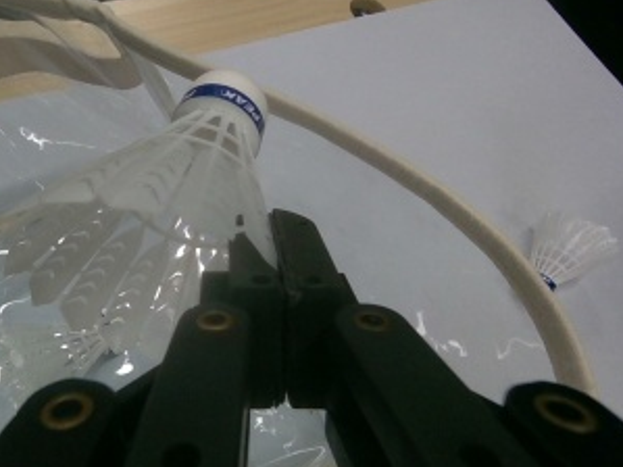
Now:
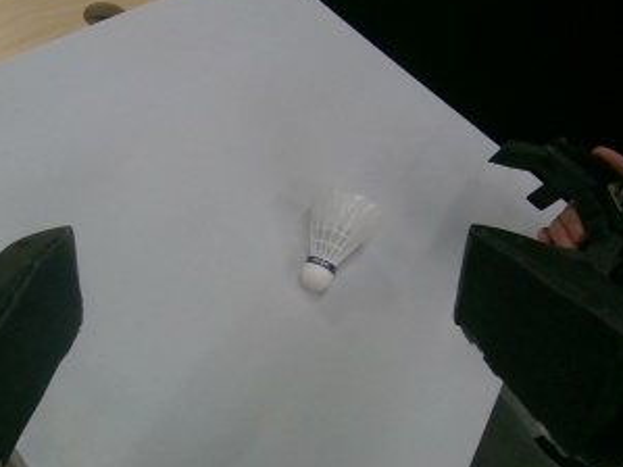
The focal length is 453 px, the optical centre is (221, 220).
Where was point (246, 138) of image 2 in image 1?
[482, 148]
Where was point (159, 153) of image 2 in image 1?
[404, 142]
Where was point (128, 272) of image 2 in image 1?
[368, 235]
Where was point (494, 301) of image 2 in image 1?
on the gripper
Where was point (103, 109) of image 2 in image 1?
[363, 93]
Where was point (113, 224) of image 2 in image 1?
[361, 192]
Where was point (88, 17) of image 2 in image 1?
[353, 9]
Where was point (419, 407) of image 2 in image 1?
hidden
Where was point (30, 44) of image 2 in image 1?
[304, 24]
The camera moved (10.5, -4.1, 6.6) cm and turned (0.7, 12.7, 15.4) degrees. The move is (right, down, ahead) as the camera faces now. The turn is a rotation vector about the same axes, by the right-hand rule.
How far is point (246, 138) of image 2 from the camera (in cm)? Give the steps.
Same point in image 1: (482, 148)
Lens distortion: small
Without the rotation = (482, 148) rotated by (-0.7, -12.7, -15.4) degrees = (338, 112)
Shift in x = 338 − 246 = 92 px
Pixels from centre = 338 − 221 = 117 px
Depth = (focal length × move right − pixels from centre × move ahead) / shift = (453 × 10.5 − 117 × 6.6) / 92 = (4756.5 − 772.2) / 92 = 3984.3 / 92 = 43.3 cm
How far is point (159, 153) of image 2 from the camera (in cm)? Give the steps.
Same point in image 1: (404, 142)
Lens distortion: small
Without the rotation = (404, 142) rotated by (-0.7, -12.7, -15.4) degrees = (272, 122)
Shift in x = 272 − 159 = 113 px
Pixels from centre = 272 − 221 = 51 px
Depth = (focal length × move right − pixels from centre × move ahead) / shift = (453 × 10.5 − 51 × 6.6) / 113 = (4756.5 − 336.6) / 113 = 4419.9 / 113 = 39.1 cm
